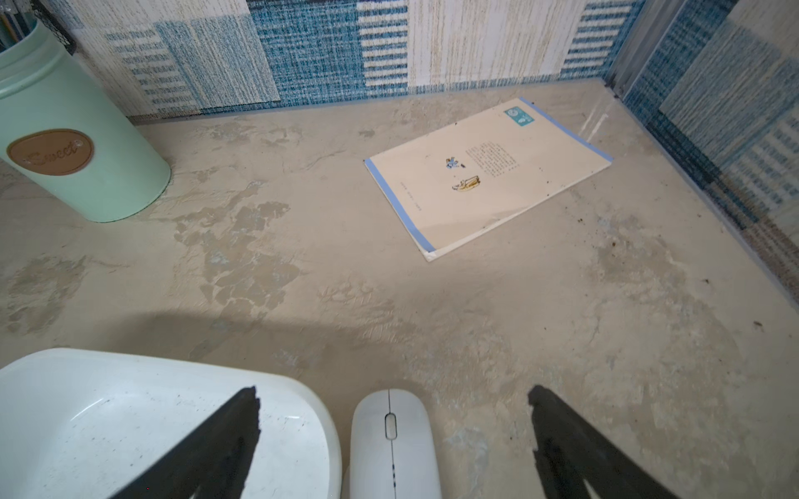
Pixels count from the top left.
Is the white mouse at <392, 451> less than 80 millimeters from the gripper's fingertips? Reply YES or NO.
NO.
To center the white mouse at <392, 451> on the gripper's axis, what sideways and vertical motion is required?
Left by 2 millimeters, then down by 108 millimeters.
